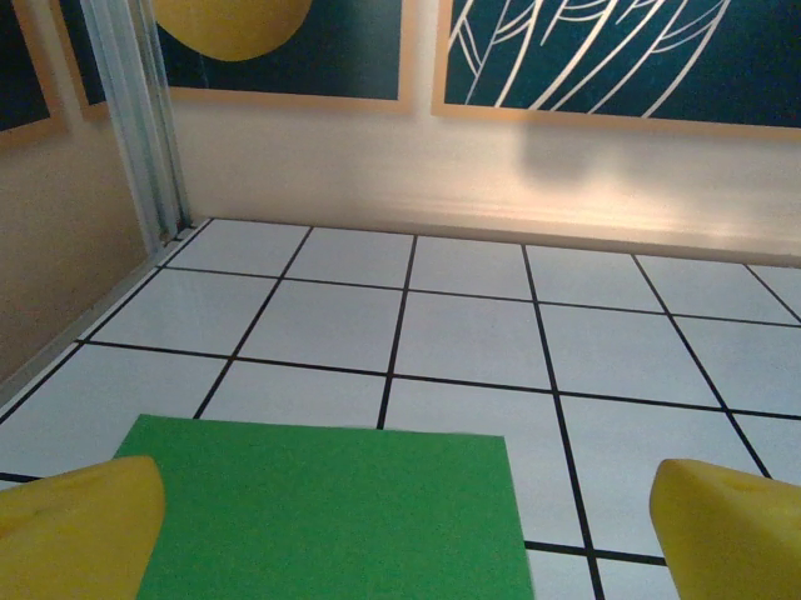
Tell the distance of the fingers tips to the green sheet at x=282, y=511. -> 15.2 cm
